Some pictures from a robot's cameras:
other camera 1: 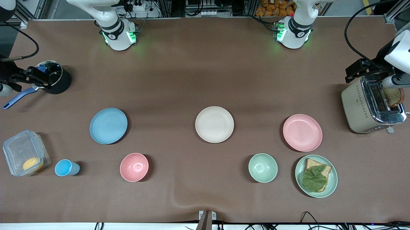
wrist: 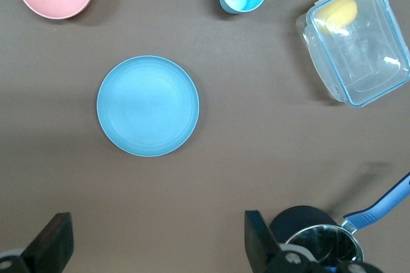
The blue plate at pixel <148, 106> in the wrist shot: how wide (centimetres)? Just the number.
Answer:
20
